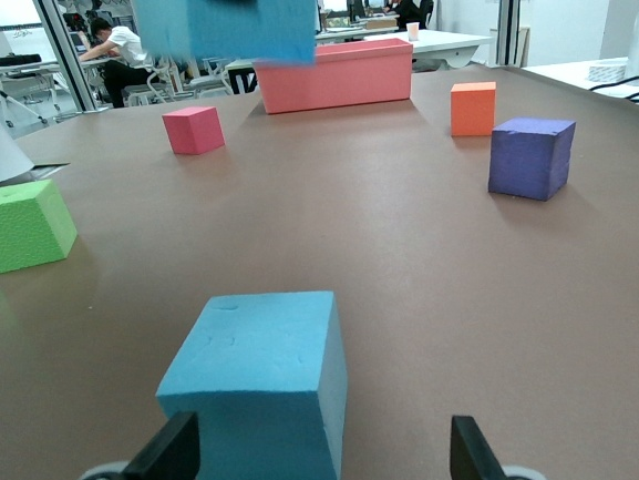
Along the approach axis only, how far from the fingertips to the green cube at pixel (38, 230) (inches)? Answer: Around 8.9 inches forward.
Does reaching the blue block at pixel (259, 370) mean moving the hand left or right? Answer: Looks like left.
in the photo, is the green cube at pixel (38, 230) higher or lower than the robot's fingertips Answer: In the photo, the green cube at pixel (38, 230) appears higher than the robot's fingertips.
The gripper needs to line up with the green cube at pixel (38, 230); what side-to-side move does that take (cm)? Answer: 27.0 centimetres to the left to line up with the green cube at pixel (38, 230).
